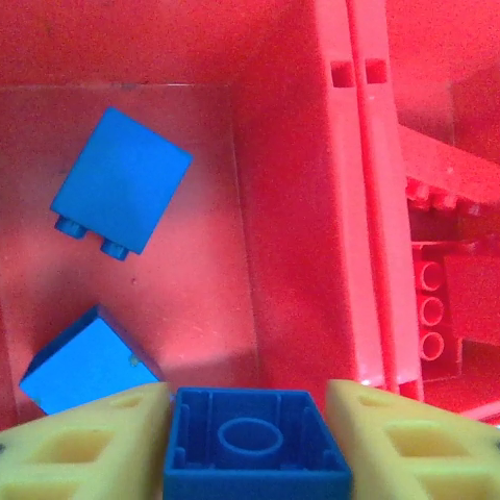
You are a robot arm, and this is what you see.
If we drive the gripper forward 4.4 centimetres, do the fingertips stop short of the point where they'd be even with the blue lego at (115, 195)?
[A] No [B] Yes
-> B
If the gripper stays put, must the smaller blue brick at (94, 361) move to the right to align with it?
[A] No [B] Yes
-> B
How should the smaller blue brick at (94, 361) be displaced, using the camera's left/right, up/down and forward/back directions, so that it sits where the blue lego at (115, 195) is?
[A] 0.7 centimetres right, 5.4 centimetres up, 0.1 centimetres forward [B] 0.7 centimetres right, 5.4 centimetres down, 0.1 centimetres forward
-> A
